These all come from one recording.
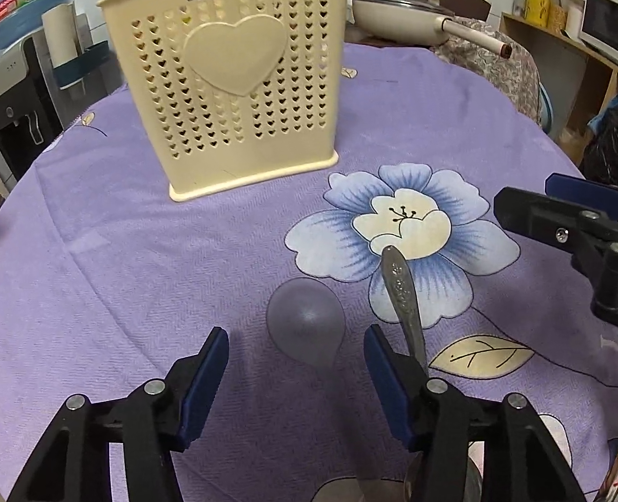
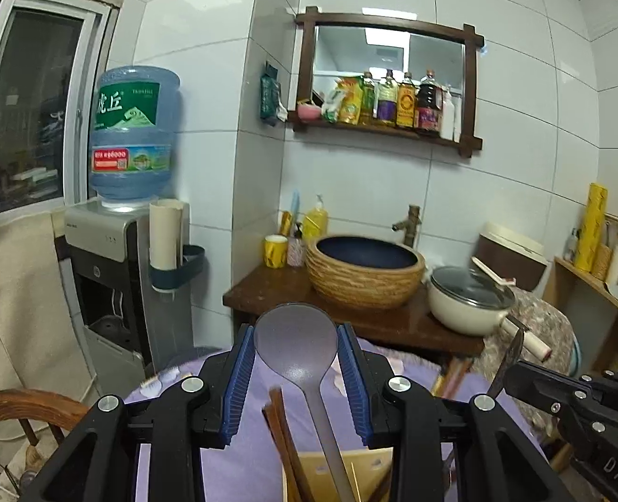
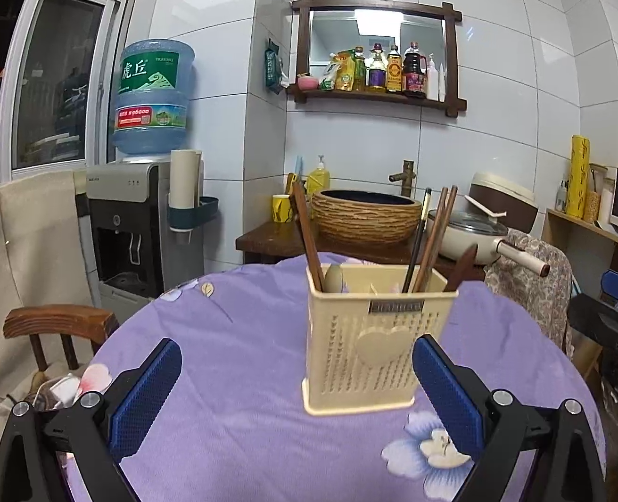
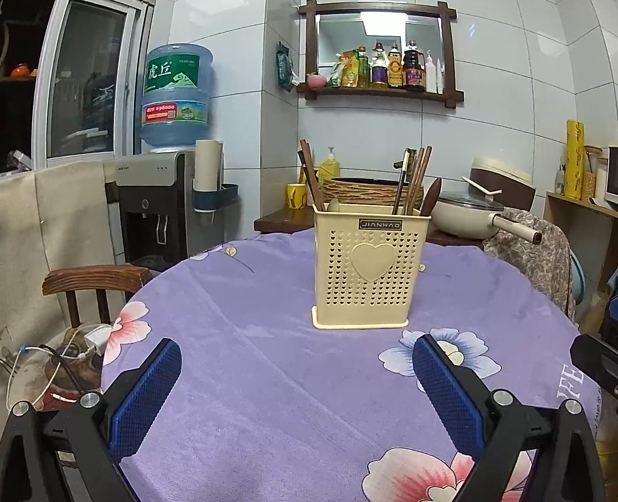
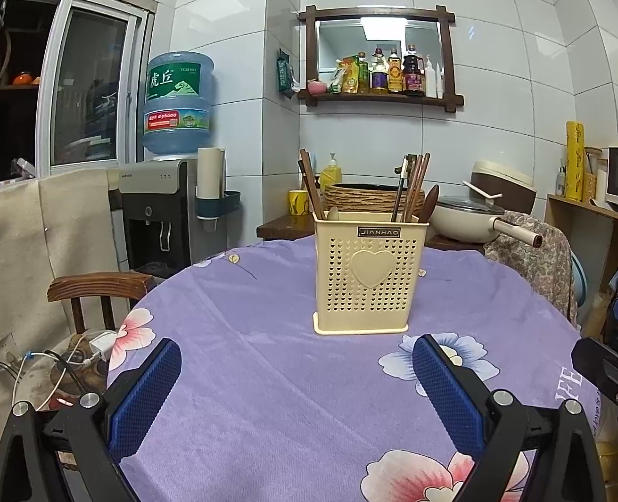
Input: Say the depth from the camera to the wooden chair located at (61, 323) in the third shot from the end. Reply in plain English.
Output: The range from the camera to the wooden chair located at (61, 323) in the third shot from the end is 36.3 cm.
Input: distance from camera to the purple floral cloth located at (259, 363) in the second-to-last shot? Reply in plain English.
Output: The distance from the camera to the purple floral cloth located at (259, 363) in the second-to-last shot is 30.0 cm.
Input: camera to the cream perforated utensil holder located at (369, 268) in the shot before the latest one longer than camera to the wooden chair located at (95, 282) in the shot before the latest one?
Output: No.
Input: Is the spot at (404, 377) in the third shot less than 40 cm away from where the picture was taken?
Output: Yes.
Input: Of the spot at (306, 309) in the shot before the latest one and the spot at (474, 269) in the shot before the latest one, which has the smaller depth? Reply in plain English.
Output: In the depth comparison of the spot at (306, 309) in the shot before the latest one and the spot at (474, 269) in the shot before the latest one, the closer one is the spot at (306, 309) in the shot before the latest one.
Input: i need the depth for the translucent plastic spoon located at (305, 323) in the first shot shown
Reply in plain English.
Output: From where the picture was taken, the translucent plastic spoon located at (305, 323) in the first shot shown is about 13.8 cm away.
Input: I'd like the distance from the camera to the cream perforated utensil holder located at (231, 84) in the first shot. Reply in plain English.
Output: The cream perforated utensil holder located at (231, 84) in the first shot has a depth from the camera of 14.5 cm.
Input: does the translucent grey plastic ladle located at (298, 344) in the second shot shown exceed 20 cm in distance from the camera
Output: No.
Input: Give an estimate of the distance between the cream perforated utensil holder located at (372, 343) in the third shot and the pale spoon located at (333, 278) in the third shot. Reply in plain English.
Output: The Euclidean distance from the cream perforated utensil holder located at (372, 343) in the third shot to the pale spoon located at (333, 278) in the third shot measures 8.3 cm.
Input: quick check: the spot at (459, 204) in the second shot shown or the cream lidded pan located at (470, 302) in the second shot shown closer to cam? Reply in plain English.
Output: Of the cream lidded pan located at (470, 302) in the second shot shown and the spot at (459, 204) in the second shot shown, the one nearer the lens is the cream lidded pan located at (470, 302) in the second shot shown.
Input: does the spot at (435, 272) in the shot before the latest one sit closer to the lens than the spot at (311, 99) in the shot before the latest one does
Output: Yes.
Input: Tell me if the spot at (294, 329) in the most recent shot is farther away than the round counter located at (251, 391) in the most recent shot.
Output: Yes.
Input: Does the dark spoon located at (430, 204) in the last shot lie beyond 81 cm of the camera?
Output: No.
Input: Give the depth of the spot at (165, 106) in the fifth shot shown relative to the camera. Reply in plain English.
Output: By my estimate, the spot at (165, 106) in the fifth shot shown is 81.1 cm from the camera.
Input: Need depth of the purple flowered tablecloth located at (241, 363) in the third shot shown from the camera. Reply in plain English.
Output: In camera coordinates, the purple flowered tablecloth located at (241, 363) in the third shot shown has a depth of 35.8 cm.
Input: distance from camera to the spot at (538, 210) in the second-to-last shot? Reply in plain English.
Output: Seen from the camera, the spot at (538, 210) in the second-to-last shot lies at a depth of 110.2 cm.
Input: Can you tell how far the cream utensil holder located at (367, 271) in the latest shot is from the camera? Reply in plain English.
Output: The z-distance from the camera to the cream utensil holder located at (367, 271) in the latest shot is 35.2 cm.
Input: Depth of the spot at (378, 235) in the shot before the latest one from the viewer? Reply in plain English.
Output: The estimated depth of the spot at (378, 235) in the shot before the latest one from the camera is 33.4 cm.
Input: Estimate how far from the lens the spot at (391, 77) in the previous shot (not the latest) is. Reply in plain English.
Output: The spot at (391, 77) in the previous shot (not the latest) lies at roughly 107.4 cm from the camera.
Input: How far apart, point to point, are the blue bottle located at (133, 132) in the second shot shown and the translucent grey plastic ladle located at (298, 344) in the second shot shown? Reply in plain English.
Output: The Euclidean distance from the blue bottle located at (133, 132) in the second shot shown to the translucent grey plastic ladle located at (298, 344) in the second shot shown measures 75.1 cm.
